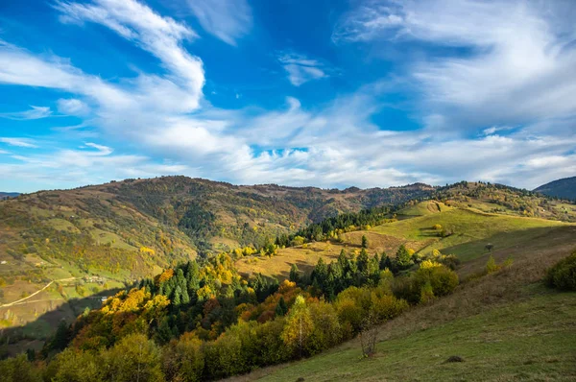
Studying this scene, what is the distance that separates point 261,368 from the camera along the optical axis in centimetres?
6084

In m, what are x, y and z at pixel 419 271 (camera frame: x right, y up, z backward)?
(32.12, -19.65, -73.06)

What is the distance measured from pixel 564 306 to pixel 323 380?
92.6 ft

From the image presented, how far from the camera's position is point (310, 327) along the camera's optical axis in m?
59.3

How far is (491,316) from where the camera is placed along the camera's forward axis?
3862 cm

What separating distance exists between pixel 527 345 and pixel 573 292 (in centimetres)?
2091

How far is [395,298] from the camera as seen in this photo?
2613 inches

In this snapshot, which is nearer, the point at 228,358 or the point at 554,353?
the point at 554,353

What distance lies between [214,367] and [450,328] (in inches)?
1912

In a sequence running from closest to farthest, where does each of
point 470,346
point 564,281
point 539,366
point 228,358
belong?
point 539,366
point 470,346
point 564,281
point 228,358

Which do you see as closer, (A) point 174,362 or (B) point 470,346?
(B) point 470,346

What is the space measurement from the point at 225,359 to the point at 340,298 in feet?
99.9

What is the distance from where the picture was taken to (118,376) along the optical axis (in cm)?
5391

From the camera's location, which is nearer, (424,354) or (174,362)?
(424,354)

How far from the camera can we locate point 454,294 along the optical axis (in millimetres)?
60406

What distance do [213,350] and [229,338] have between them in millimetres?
4315

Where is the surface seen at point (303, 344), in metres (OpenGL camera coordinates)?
(3.13, -30.27, -58.94)

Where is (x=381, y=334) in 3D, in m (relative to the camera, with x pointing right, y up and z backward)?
(16.05, -24.61, -51.12)

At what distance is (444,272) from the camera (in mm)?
68375

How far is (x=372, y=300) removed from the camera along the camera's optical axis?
64.3 meters

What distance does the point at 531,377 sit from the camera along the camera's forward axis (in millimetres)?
16922

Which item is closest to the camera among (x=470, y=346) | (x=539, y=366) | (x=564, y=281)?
(x=539, y=366)

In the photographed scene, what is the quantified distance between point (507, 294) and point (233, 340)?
50656mm
